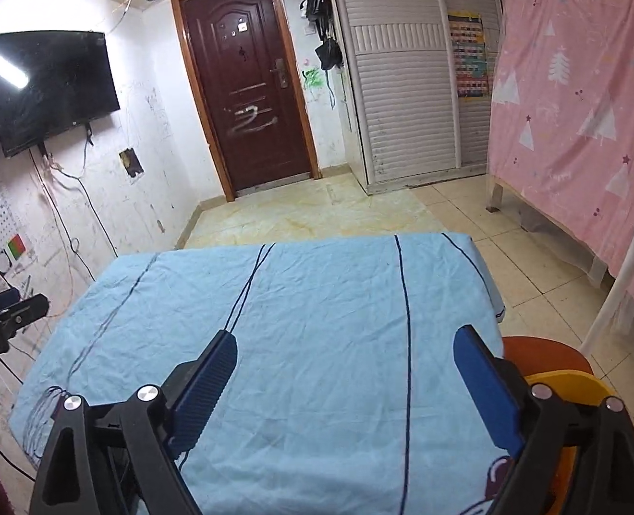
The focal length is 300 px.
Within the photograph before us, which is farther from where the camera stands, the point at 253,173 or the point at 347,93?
the point at 253,173

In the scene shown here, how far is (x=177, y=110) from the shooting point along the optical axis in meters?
2.11

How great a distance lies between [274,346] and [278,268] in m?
0.11

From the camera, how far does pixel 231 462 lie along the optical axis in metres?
0.16

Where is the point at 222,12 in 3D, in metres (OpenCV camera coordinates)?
(-0.838, -1.998, 1.713)

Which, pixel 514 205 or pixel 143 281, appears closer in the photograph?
pixel 143 281

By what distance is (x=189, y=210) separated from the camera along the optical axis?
2.39 m

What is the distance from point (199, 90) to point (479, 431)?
8.691 ft

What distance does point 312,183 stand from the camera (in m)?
2.56

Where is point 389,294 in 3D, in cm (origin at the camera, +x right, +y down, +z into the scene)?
(6.6, 3.4, 26.3)

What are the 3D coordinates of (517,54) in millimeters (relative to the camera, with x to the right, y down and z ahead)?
(996, -1048, 977)

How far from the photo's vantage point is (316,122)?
2.34 meters

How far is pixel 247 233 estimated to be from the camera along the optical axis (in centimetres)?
205.7

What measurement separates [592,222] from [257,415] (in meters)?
1.35

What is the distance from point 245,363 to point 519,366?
53.8 cm

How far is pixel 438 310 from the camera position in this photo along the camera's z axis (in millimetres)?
233

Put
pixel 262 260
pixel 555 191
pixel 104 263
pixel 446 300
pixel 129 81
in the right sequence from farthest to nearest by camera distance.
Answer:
pixel 129 81
pixel 104 263
pixel 555 191
pixel 262 260
pixel 446 300

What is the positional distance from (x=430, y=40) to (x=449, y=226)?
4.269 feet

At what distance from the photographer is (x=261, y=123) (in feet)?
7.64

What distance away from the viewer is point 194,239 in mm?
2185

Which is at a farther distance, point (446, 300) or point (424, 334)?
point (446, 300)

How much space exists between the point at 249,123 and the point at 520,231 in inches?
87.75

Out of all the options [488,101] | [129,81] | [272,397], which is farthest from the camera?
[488,101]
